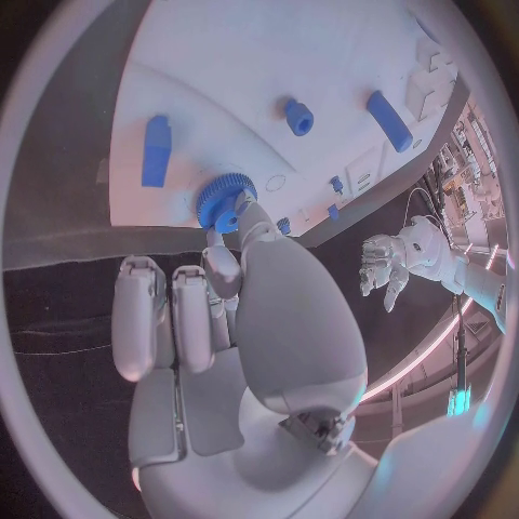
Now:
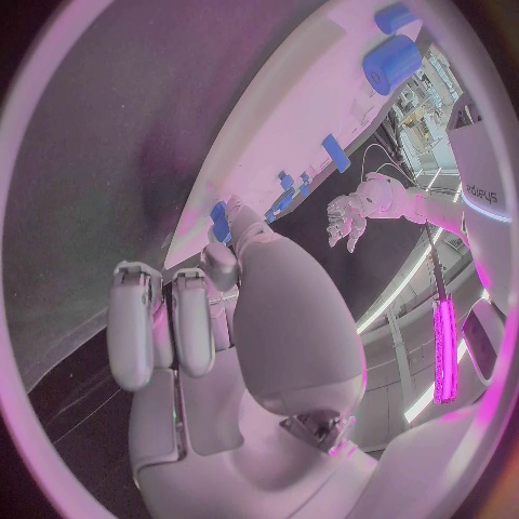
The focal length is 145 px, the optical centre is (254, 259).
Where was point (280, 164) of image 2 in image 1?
[283, 75]
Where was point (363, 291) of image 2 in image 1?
[375, 359]
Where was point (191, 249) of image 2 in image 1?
[148, 213]
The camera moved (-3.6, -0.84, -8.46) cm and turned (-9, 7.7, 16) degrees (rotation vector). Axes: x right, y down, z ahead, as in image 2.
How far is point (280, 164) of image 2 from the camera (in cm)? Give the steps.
In image 1: (283, 75)
Lens distortion: too large to triangulate
Depth by eye ≈ 12.0 cm
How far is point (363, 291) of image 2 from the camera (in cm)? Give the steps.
In image 1: (375, 359)
Lens distortion: too large to triangulate
Depth by eye ≈ 108.0 cm
